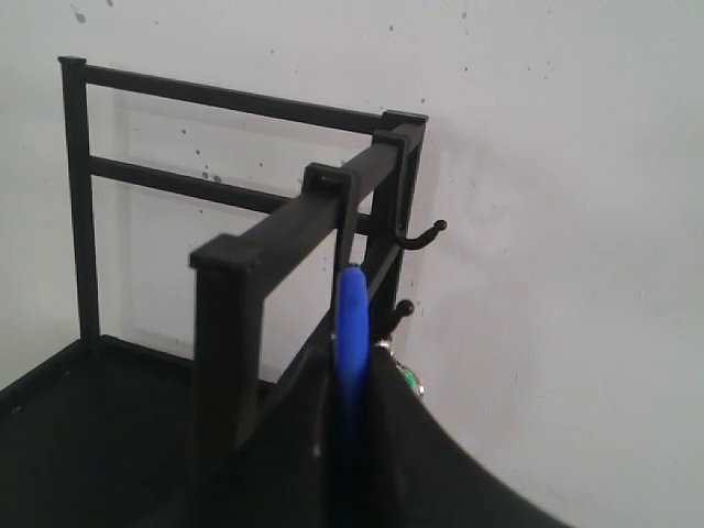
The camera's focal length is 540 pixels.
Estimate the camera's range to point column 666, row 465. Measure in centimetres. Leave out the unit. 33.4
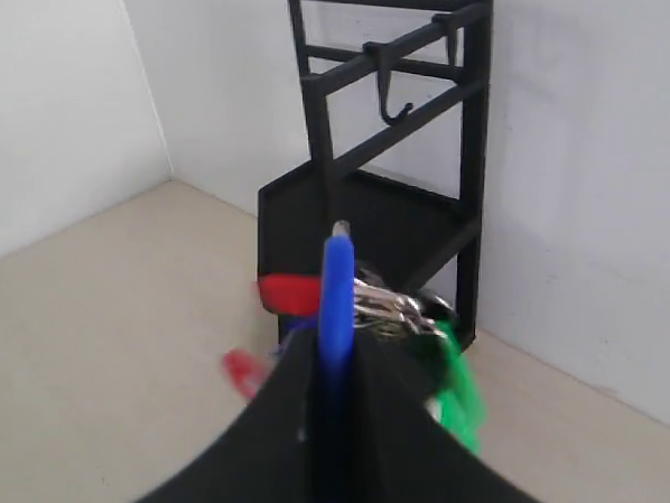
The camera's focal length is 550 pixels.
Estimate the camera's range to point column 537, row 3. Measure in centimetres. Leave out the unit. 43.8
